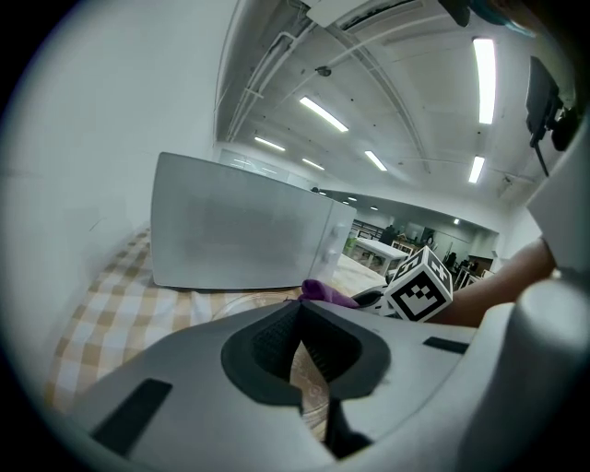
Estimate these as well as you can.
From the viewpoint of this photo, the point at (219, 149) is 421.2 cm away.
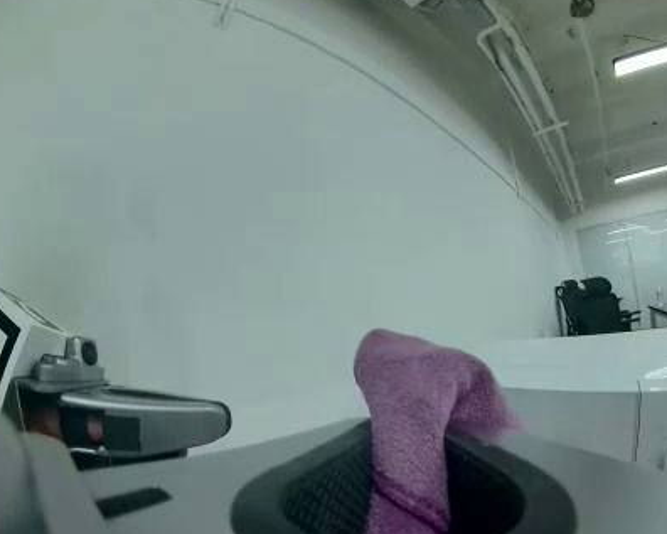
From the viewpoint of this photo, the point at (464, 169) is 142.0 cm away.
